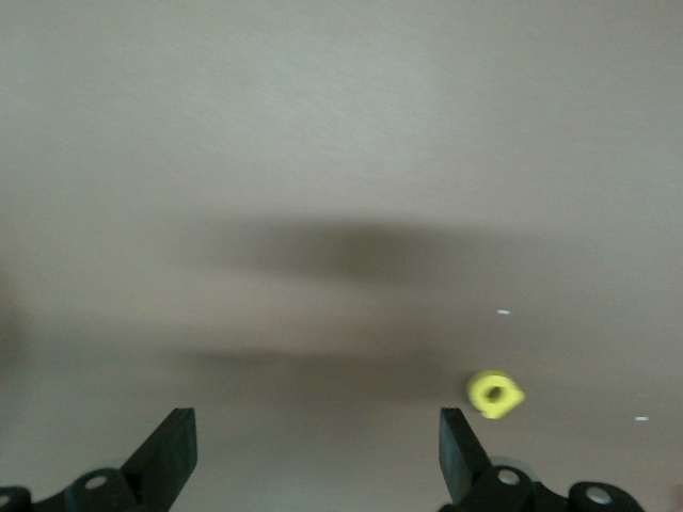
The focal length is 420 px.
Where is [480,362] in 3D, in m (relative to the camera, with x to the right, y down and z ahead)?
(0.080, 0.060, 0.242)

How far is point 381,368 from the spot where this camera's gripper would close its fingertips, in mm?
86

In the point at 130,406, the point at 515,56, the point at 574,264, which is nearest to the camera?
the point at 515,56

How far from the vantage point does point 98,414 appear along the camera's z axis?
25.3 cm

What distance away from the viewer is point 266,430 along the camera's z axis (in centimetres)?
25.3

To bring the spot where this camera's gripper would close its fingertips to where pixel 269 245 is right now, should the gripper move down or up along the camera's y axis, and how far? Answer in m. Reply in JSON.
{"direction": "up", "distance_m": 0.070}

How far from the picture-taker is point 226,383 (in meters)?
0.247

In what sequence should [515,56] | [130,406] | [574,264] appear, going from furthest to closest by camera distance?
[130,406] > [574,264] > [515,56]

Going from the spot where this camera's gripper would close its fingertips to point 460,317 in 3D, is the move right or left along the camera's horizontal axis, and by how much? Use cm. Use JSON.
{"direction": "right", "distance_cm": 7.7}

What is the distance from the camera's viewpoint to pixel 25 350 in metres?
0.245

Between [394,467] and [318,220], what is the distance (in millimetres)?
162

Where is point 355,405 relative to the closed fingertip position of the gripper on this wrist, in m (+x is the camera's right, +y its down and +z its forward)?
(0.017, 0.025, 0.085)

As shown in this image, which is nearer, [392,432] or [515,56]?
[515,56]

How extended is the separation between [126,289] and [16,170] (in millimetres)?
86

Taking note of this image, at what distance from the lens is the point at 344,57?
209mm

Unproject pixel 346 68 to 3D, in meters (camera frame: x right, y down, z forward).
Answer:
(0.001, -0.098, 0.210)

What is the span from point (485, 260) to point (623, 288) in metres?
0.082

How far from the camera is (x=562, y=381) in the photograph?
24.5 cm

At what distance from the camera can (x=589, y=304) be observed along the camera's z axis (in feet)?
0.769

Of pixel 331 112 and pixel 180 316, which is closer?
pixel 331 112

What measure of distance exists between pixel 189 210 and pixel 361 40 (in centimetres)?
12.7

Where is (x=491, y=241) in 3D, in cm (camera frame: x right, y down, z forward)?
(8.1, -1.1, 22.8)

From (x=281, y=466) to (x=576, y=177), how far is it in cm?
24.2

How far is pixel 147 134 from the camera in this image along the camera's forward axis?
0.715ft

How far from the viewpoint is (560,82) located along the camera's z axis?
0.210 m

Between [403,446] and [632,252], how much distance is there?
0.174 m
